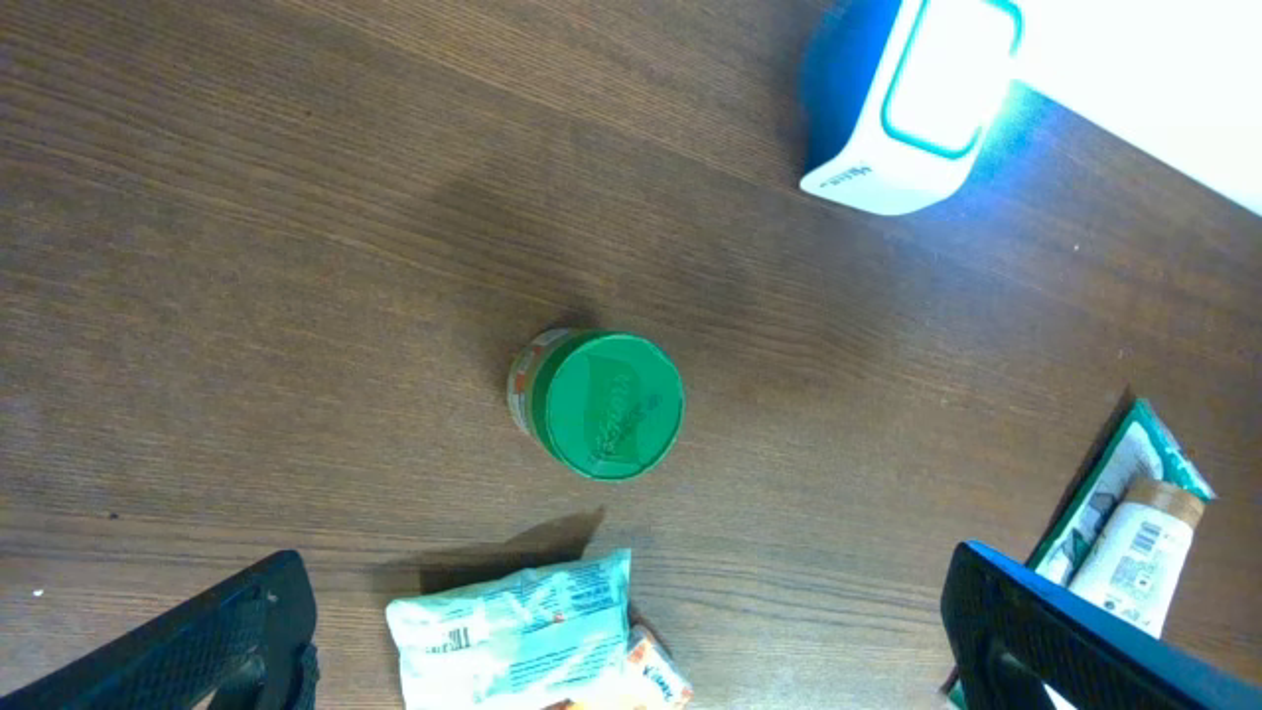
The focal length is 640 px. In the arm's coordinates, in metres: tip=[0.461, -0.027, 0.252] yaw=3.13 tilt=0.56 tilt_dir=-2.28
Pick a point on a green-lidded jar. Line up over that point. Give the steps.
Green-lidded jar: pixel (594, 377)
Where the gripper would land: (446, 404)
Error right in the picture ≈ 0.054 m
Error up in the picture ≈ 0.019 m
Picture right, in the arm's axes = (cos(yaw), sin(yaw)) = (cos(3.13), sin(3.13)) = (-1.000, 0.012)
Picture up, in the arm's axes = (-sin(yaw), cos(yaw)) = (-0.012, -1.000)
Move = error right * picture right + error up * picture up = 0.054 * (-1.000, 0.012) + 0.019 * (-0.012, -1.000) = (-0.054, -0.018) m
New position = tip + move = (0.461, -0.027) + (-0.054, -0.018) = (0.407, -0.045) m
Distance to move = sqrt((-0.054)^2 + (-0.018)^2) = 0.057 m
Already lined up (within 0.02 m)? 0.057 >= 0.02, so no
